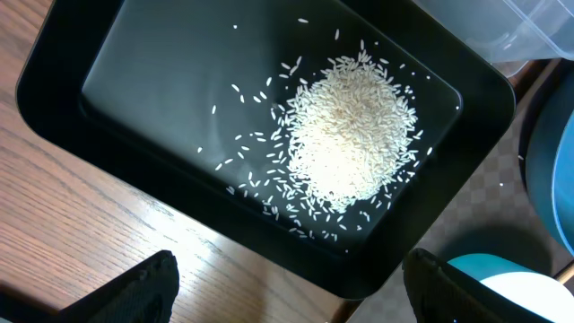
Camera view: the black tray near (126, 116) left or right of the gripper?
Left.
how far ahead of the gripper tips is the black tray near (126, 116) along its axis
0.133 meters.
